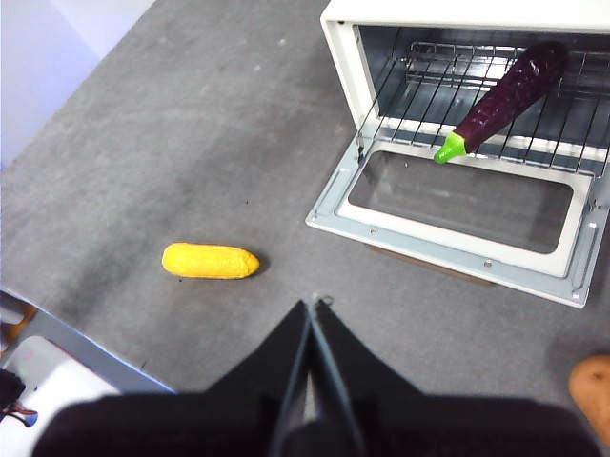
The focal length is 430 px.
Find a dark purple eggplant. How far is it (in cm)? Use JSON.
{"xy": [509, 98], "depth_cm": 41.4}
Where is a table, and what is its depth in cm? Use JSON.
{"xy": [172, 144], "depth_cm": 71.8}
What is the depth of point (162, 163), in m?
0.70
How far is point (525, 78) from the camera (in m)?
0.41
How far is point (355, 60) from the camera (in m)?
0.46
